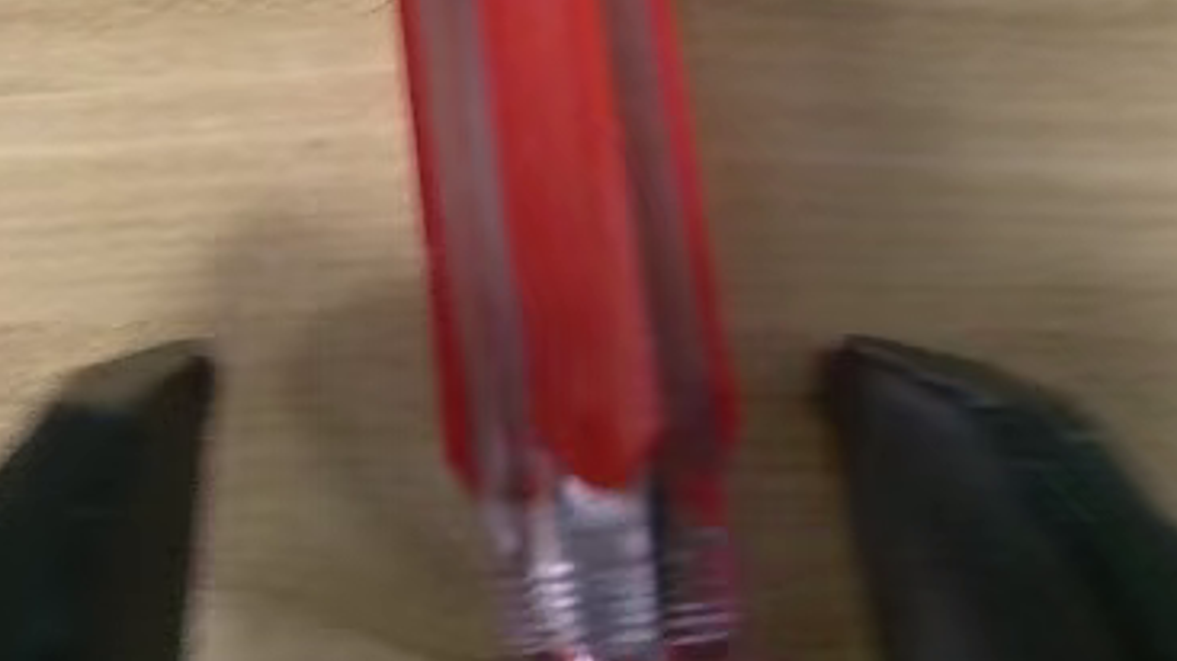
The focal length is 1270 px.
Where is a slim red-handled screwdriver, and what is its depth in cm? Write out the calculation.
Location: (566, 239)
Edges: (435, 373), (727, 330)
Span in pixels = √((727 - 435)² + (373 - 330)²) = 295 px
Real span ≈ 2.3 cm
Depth = focal length × real span / span in pixels = 1270 × 2.3 / 295 = 9.9 cm
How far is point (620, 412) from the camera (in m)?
0.091
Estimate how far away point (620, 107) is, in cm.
9.6
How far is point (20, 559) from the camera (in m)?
0.073
